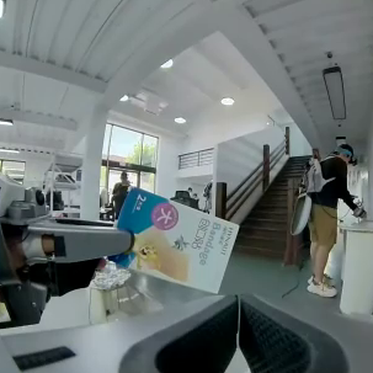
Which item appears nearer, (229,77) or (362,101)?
(362,101)

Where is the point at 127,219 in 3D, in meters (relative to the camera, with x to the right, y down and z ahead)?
(-0.065, 0.035, 0.205)

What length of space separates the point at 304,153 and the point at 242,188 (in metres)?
2.56

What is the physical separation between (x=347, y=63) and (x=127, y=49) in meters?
2.52

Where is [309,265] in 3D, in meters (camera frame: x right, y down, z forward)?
(1.732, 1.138, 2.135)

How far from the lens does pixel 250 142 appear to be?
4171 millimetres

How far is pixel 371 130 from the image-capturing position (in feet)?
7.32

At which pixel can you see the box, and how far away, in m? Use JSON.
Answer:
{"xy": [179, 243], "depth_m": 0.204}

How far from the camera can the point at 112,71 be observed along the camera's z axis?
7.962 feet

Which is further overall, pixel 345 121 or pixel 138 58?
pixel 345 121

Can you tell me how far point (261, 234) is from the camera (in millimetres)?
3173

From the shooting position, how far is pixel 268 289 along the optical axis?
163.9 centimetres

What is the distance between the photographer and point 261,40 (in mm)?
1566

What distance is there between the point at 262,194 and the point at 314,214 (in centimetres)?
276.1

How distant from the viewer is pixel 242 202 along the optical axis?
3.79 m

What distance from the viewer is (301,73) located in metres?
1.91

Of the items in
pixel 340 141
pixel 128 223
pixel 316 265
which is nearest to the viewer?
pixel 128 223

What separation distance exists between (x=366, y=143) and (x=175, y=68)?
4.32 meters
